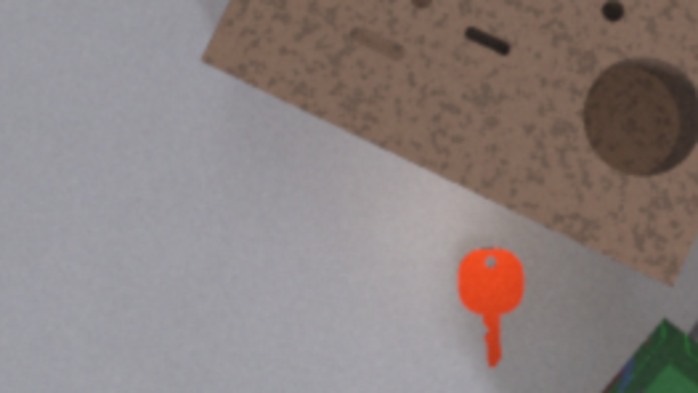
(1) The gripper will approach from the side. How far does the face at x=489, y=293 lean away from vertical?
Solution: 90°
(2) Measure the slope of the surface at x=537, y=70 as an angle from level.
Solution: 0°
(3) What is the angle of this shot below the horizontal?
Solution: 86°
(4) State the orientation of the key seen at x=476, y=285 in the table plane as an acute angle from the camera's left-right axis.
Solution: 90°
